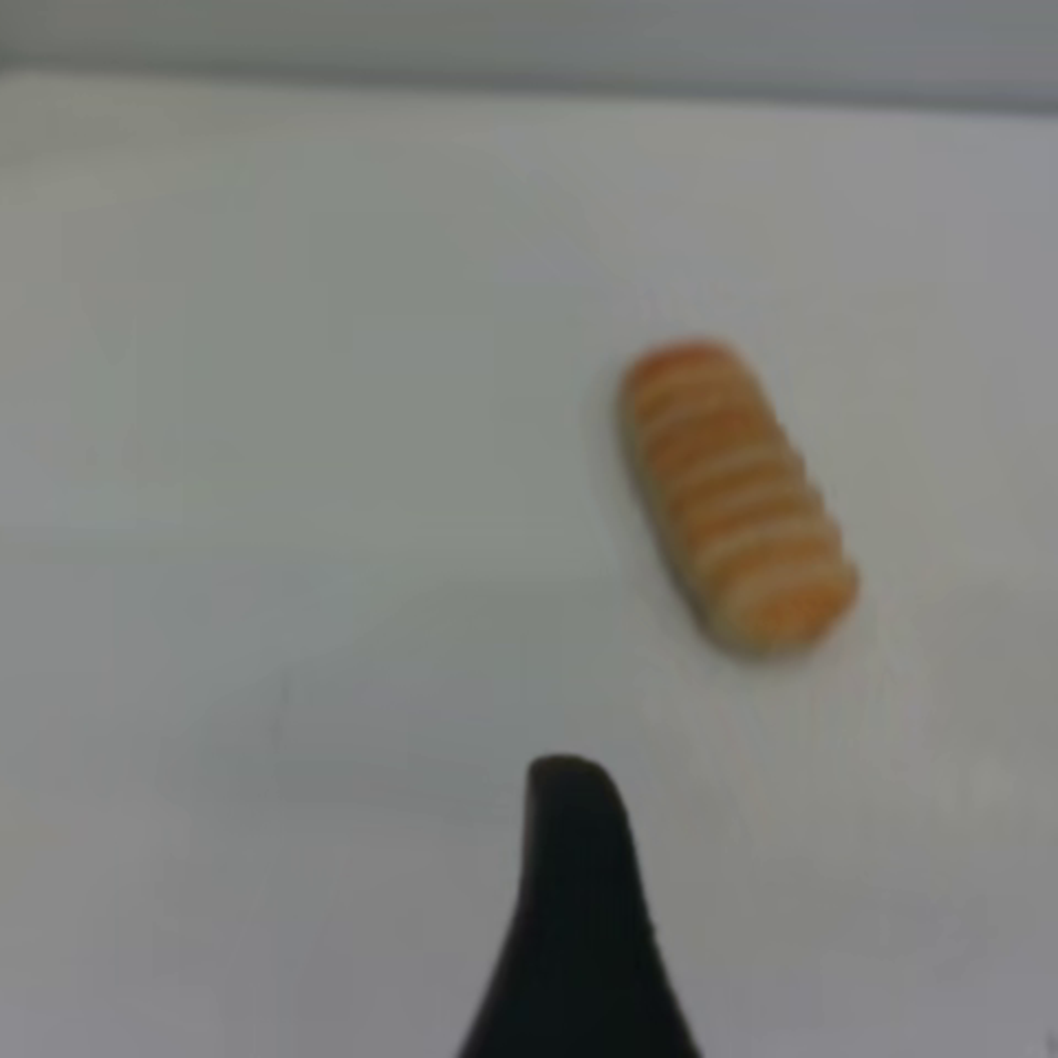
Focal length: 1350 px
What does the long bread measure across? roughly 6.5 cm
